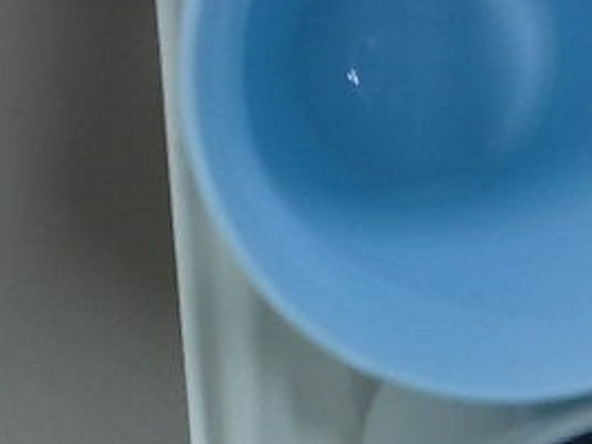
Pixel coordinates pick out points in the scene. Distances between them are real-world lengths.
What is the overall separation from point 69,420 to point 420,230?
0.083 m

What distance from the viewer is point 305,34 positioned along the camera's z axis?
0.190 metres

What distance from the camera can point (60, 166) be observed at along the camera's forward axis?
19.7 centimetres

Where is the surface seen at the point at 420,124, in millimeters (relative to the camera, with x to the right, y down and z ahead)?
(24, -18, 194)

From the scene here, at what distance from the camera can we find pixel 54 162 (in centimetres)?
19.7

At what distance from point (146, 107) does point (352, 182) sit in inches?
1.65

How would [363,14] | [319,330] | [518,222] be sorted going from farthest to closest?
[363,14], [518,222], [319,330]

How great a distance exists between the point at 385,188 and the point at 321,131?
0.053 feet

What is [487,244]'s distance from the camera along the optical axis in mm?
163

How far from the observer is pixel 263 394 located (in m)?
0.205

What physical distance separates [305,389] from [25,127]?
7.5 centimetres

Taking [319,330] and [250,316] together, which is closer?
[319,330]

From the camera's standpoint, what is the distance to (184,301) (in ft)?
0.651

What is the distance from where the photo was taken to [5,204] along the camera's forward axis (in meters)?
0.198

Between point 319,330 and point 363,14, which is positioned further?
point 363,14

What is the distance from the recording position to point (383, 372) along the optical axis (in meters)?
0.117

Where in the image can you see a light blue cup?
(513,47)

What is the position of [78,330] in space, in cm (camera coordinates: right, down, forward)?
(-4.3, 2.1, 20.3)
